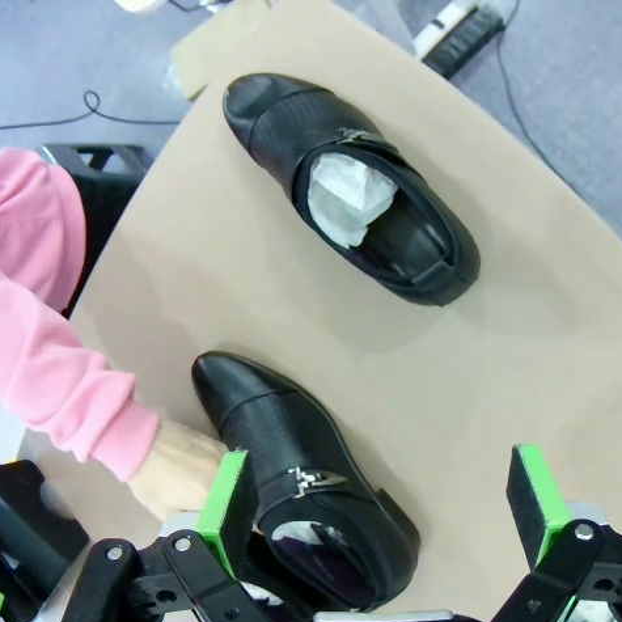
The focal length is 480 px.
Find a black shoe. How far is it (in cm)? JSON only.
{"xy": [290, 121], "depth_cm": 33.2}
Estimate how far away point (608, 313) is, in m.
0.34
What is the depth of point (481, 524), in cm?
39.1
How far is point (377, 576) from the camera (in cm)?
33.8
